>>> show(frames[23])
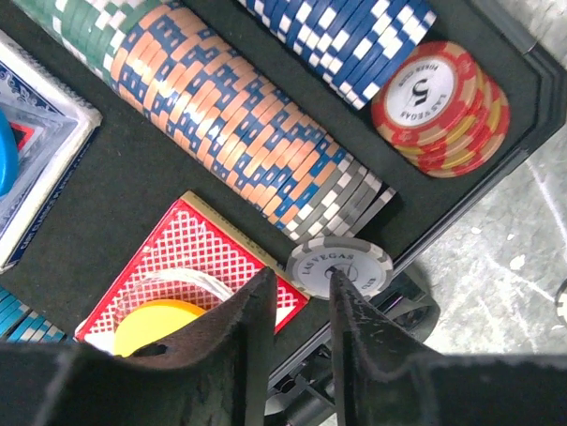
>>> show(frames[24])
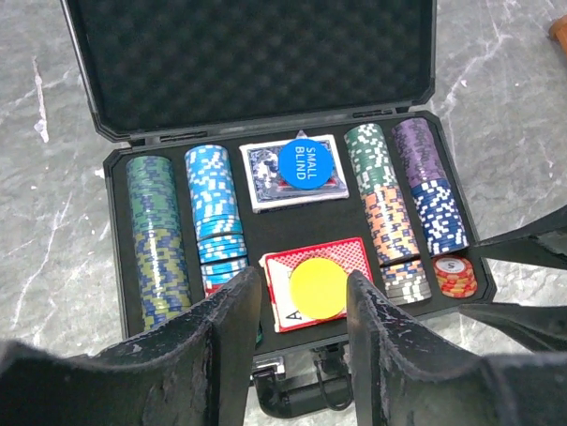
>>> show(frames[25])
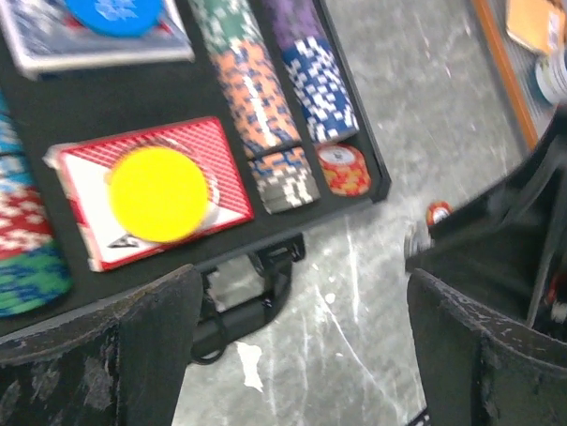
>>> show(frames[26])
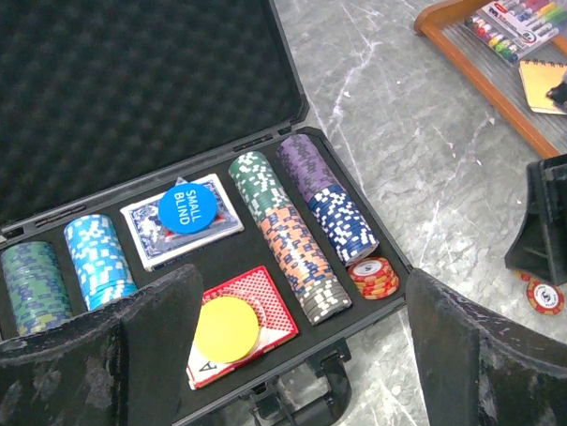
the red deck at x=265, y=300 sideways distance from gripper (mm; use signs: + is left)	39
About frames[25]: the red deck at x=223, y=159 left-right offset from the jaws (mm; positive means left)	53
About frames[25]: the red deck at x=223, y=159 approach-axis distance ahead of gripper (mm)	104
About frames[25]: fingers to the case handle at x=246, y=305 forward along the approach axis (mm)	53
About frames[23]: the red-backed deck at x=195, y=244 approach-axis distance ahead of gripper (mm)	13
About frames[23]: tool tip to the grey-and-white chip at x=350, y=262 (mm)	18
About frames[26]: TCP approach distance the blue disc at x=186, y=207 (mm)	152
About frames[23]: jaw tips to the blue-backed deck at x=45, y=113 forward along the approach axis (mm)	42
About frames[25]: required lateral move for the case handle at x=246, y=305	left
